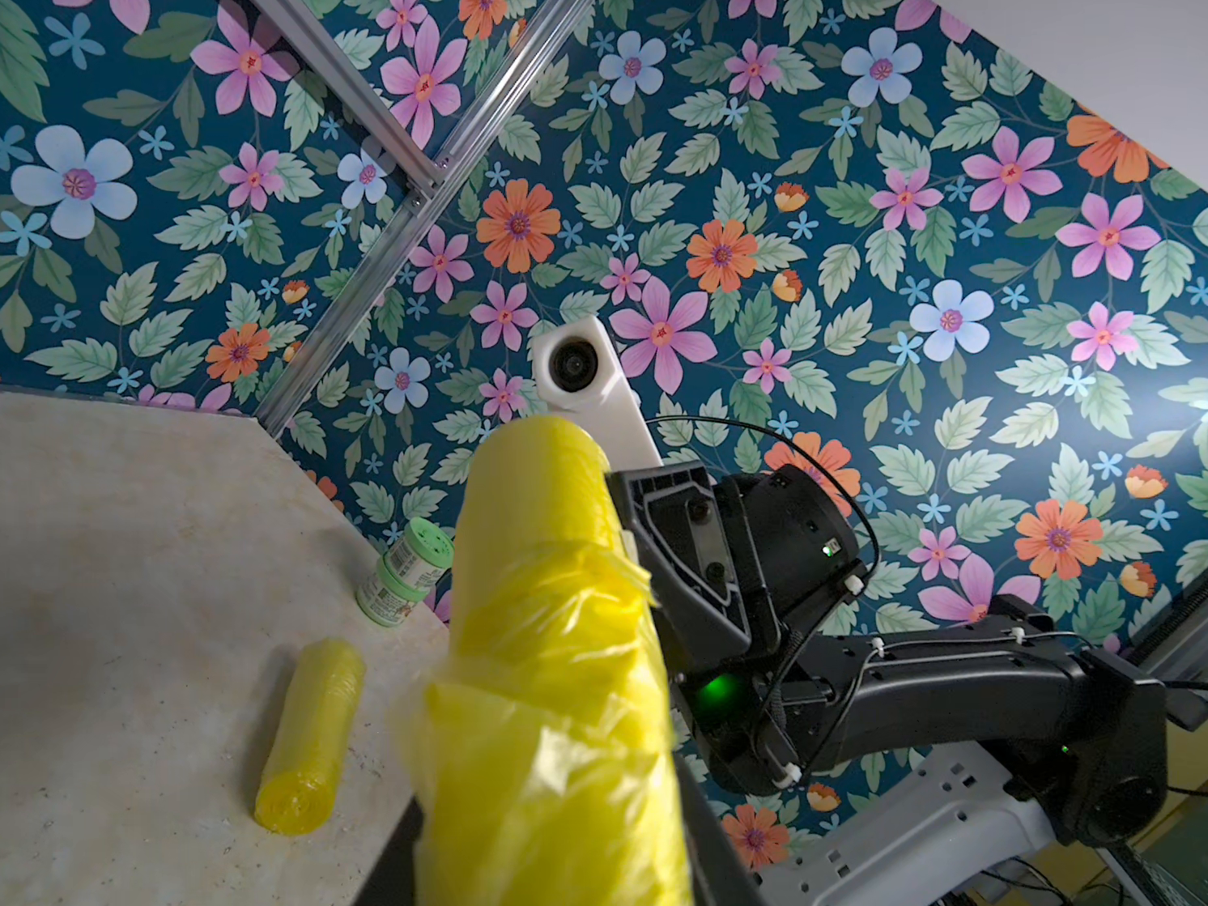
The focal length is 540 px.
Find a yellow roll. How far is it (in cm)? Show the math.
Location: (296, 795)
Endpoints: (277, 728), (346, 746)
Apparent size = √((346 − 277)² + (746 − 728)²) = 71 px
Physical size ≈ 5.0 cm
Distance = focal length × physical size ÷ apparent size = 540 × 5.0 ÷ 71 = 38.0 cm
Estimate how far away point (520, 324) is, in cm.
76.0
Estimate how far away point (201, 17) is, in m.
0.439
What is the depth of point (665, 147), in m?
0.712
